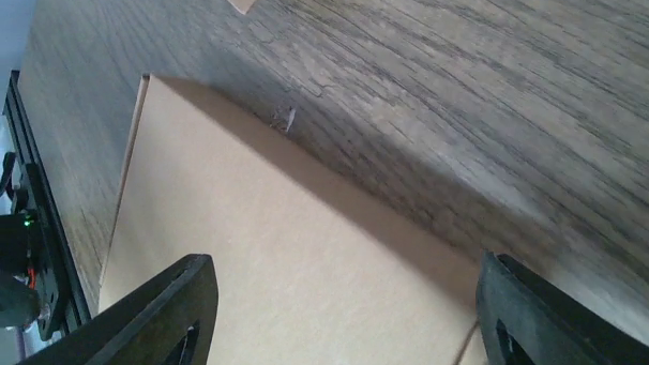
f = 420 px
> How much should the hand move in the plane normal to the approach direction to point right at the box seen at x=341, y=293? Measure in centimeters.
Left 0.2 centimeters, down 2.9 centimeters.
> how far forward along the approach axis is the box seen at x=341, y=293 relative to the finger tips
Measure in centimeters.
2.3 centimeters.
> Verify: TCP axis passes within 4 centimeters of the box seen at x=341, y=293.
Yes.
